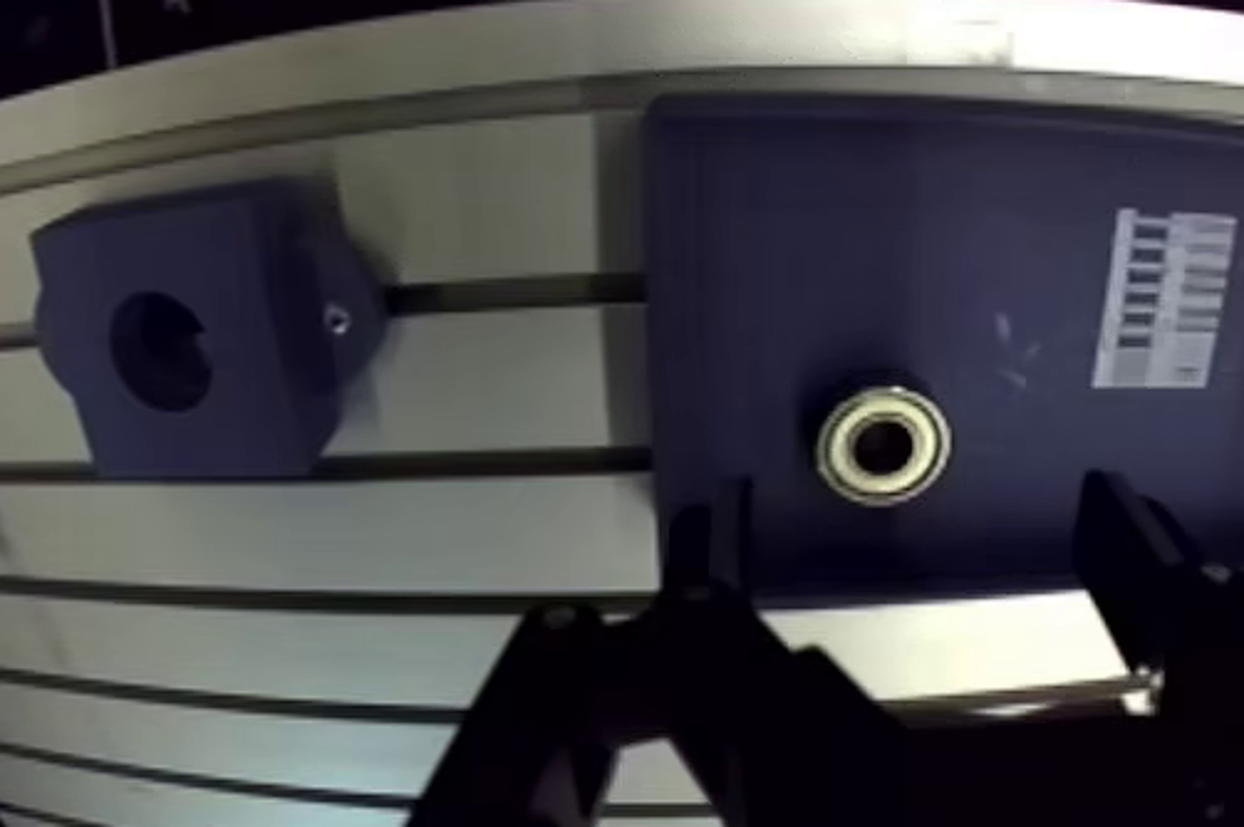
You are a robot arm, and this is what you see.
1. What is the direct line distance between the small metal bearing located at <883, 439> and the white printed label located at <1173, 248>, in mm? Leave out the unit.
93
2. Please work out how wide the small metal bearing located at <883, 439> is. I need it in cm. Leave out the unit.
3.4
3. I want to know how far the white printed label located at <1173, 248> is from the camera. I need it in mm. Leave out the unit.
230
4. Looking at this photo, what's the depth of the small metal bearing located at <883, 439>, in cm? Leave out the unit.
24.9
